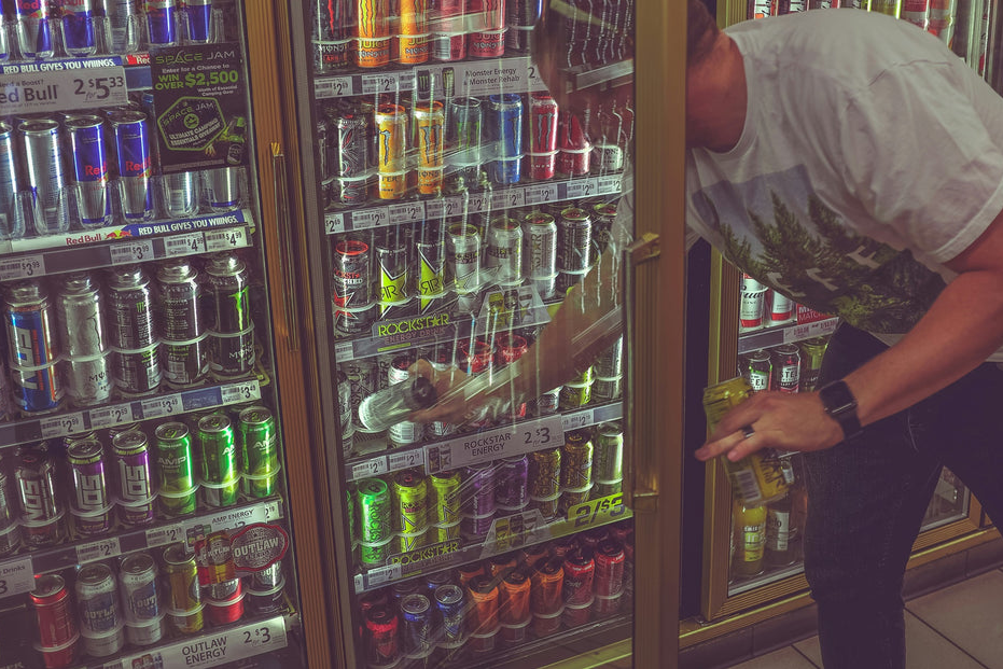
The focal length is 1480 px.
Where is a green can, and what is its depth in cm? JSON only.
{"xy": [176, 469], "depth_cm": 244.7}
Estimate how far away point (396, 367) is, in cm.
263.0
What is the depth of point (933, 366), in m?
1.782
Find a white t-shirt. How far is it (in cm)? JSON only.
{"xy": [886, 177], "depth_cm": 175.2}
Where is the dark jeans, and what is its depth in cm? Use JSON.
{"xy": [909, 467], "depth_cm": 214.3}
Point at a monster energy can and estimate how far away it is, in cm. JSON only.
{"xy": [230, 317], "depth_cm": 242.6}
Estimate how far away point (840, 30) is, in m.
1.795
